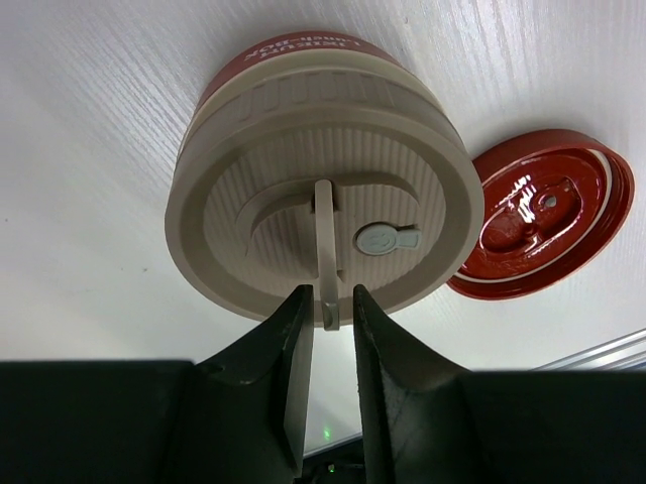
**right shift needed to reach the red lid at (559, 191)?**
Yep

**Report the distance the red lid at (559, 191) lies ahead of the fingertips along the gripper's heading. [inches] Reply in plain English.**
The remaining forward travel before the fingers are even with the red lid at (559, 191) is 3.6 in.

